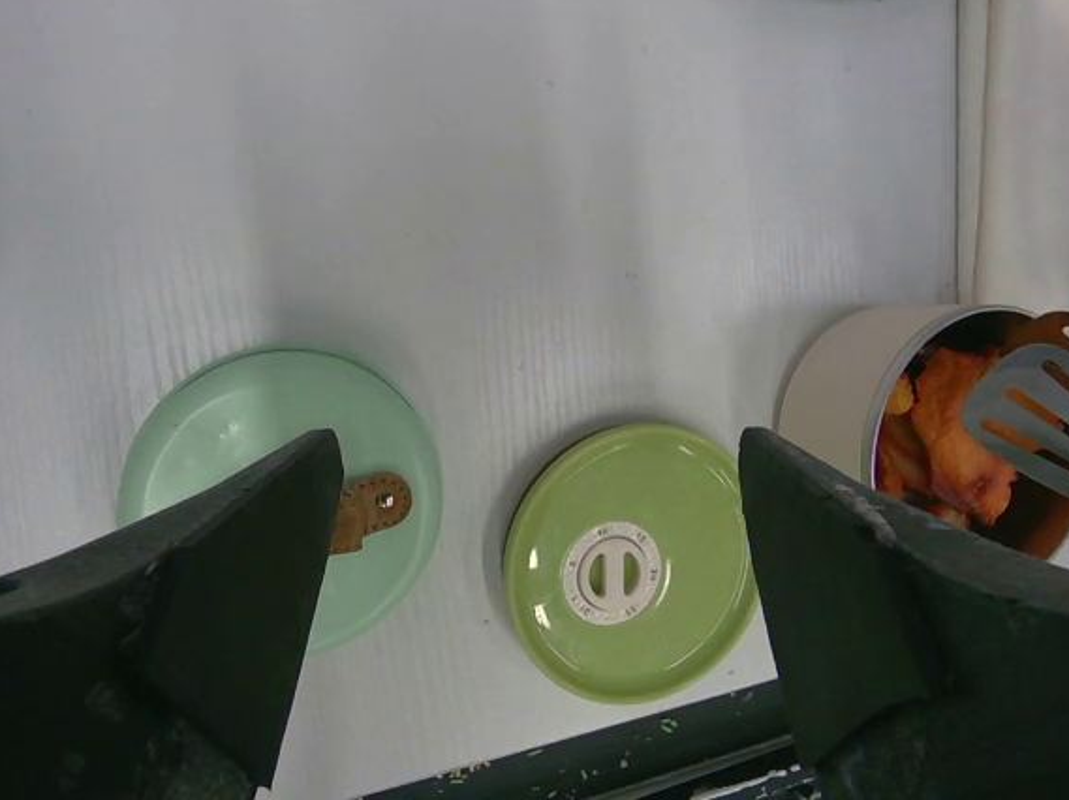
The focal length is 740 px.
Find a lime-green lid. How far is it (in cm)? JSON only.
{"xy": [630, 573], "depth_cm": 29.7}
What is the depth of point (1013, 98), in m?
0.332
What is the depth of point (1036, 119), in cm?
33.8
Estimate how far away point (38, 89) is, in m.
0.233
